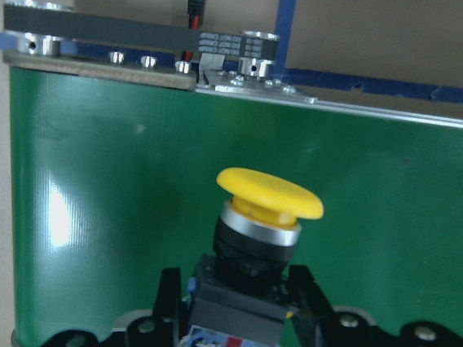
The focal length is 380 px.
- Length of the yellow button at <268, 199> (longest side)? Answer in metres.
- 0.041 metres, roughly.
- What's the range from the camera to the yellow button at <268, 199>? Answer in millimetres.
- That's 139 millimetres.
